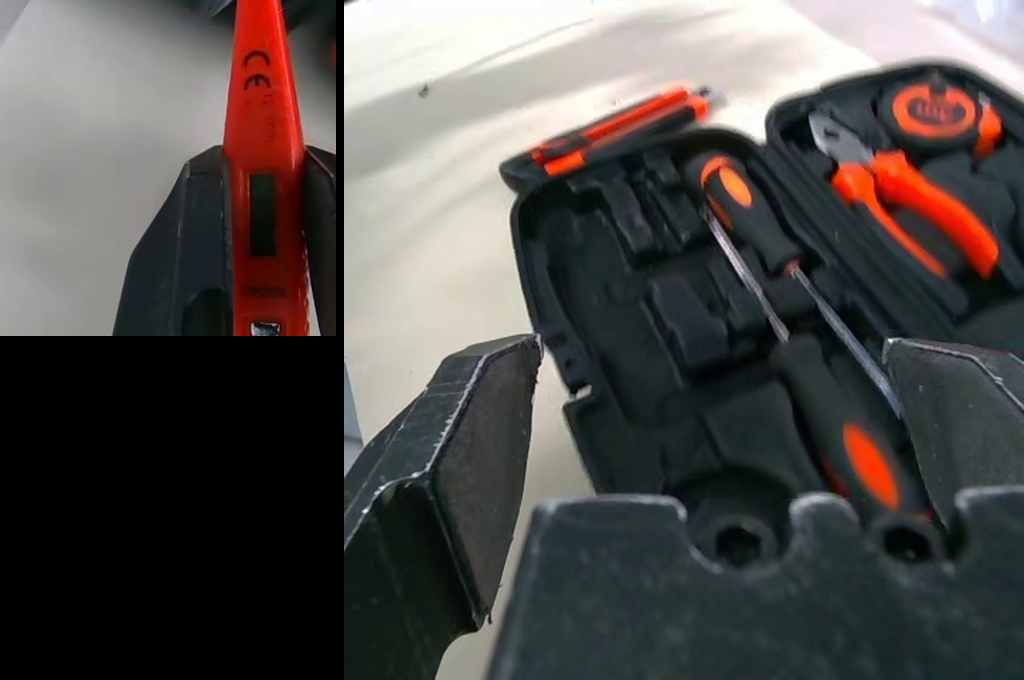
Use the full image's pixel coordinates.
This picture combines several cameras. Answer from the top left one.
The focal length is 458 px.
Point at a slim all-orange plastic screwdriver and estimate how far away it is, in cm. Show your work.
Position in the image: (261, 90)
Edges: (223, 142), (301, 141)
Size in the image = √((301 - 223)² + (142 - 141)²) = 78 px
Actual size ≈ 1.5 cm
Depth = focal length · actual size / size in the image = 458 · 1.5 / 78 = 8.8 cm
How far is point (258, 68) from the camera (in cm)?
9.0
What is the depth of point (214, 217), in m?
0.070
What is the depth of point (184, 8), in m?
0.194
